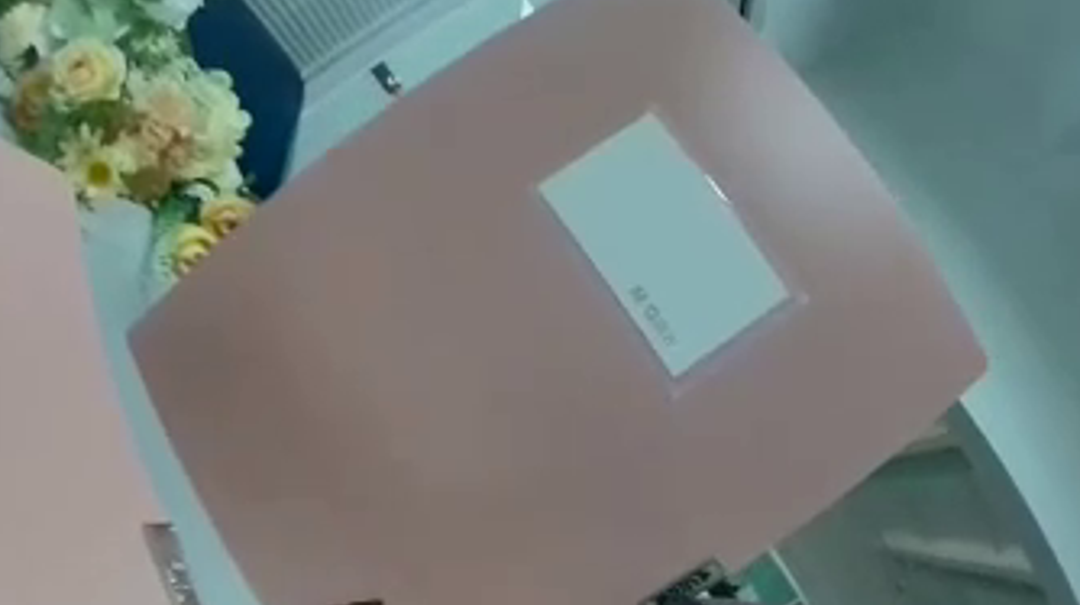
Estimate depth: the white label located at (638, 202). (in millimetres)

178 mm

